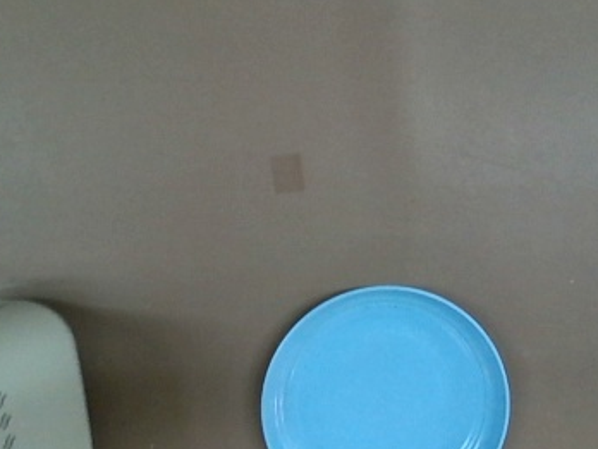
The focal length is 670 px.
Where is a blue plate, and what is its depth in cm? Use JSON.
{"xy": [387, 399], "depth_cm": 54.5}
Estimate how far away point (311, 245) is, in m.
0.535
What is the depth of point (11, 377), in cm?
41.0
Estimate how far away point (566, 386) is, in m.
0.557
